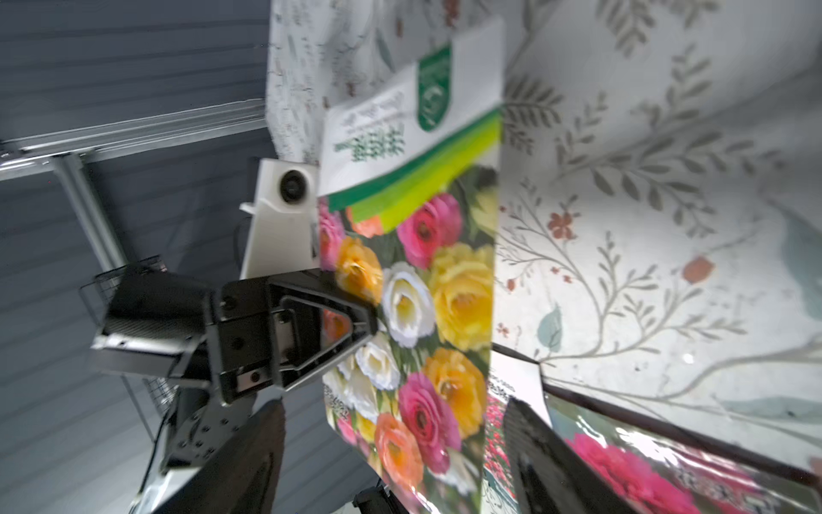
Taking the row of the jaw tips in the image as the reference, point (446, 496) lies below it.
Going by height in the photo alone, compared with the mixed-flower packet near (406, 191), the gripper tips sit lower.
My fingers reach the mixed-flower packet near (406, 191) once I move 0.1 in to the right, 2.3 in up and 1.7 in forward.
